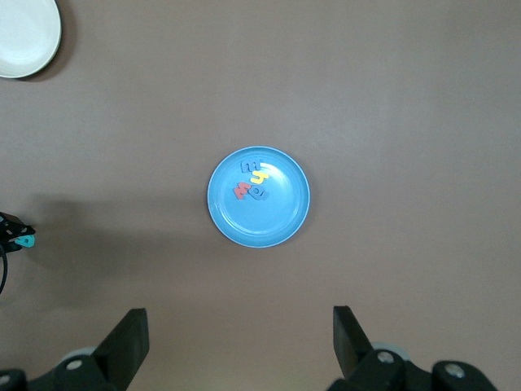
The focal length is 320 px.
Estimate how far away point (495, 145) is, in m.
0.607
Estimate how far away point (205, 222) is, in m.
0.639
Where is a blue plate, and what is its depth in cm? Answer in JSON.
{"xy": [259, 186], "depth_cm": 62.3}
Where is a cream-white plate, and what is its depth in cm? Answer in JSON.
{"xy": [29, 22], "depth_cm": 59.4}
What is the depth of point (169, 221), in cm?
64.0
